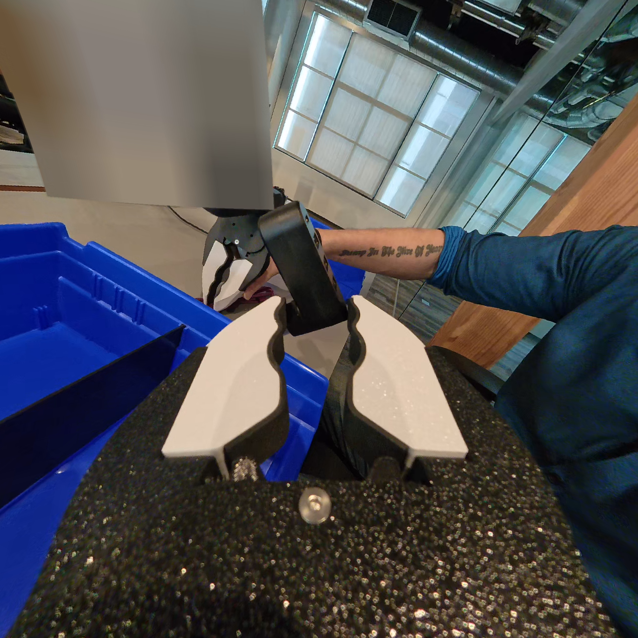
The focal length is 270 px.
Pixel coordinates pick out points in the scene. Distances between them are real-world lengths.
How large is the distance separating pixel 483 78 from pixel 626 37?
1656 mm

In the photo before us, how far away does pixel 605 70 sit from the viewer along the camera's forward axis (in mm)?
2534

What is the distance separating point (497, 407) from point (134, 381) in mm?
491

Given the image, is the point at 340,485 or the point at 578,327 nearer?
the point at 340,485

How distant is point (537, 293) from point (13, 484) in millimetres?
583

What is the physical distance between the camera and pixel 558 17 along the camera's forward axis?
7.596 ft

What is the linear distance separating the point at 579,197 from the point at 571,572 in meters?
1.01

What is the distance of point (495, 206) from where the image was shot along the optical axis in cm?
456.0

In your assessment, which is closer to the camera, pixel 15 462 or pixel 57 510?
pixel 15 462

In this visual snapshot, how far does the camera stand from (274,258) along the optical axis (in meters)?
0.12

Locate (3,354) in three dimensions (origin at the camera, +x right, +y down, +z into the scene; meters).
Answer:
(-0.268, 0.030, 0.228)

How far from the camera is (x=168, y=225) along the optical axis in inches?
22.00

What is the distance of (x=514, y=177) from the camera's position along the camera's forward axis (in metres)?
4.34

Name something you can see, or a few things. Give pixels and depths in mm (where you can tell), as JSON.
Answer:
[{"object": "blue sleeve", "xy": [500, 262], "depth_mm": 435}, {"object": "dark divider", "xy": [89, 383], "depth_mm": 168}, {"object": "wooden panel", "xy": [570, 224]}, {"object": "long black USB hub", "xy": [300, 269], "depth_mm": 120}, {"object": "blue plastic bin", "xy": [86, 311], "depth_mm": 261}]

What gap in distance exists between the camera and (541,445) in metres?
0.33

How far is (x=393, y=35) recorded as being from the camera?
3.50m

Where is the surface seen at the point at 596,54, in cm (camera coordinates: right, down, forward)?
(256.8, -244.5, 247.3)

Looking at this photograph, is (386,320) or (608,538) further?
(608,538)
